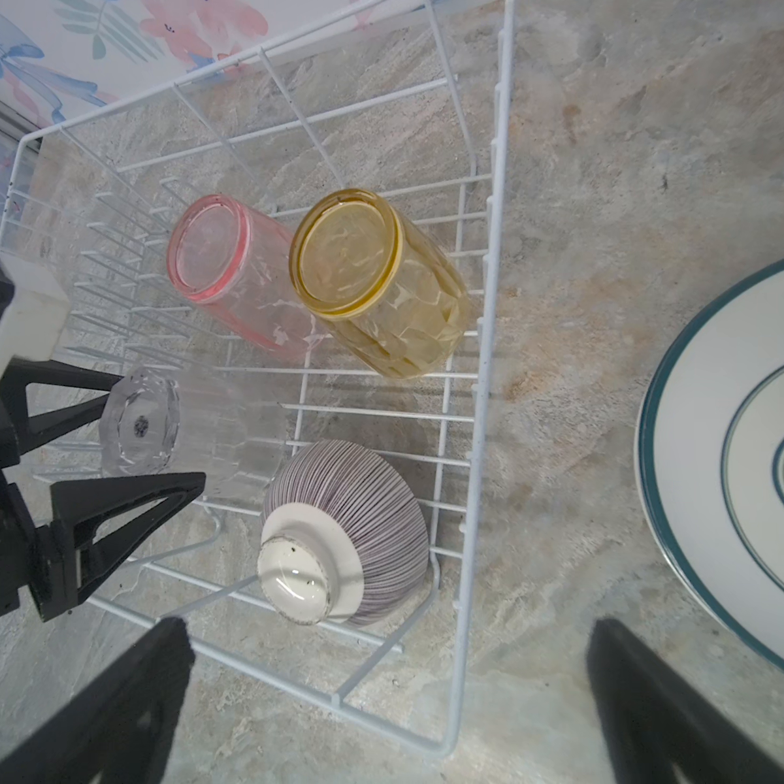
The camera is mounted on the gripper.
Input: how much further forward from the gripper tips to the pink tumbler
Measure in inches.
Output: 8.0
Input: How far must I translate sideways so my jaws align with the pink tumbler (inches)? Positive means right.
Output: -3.6
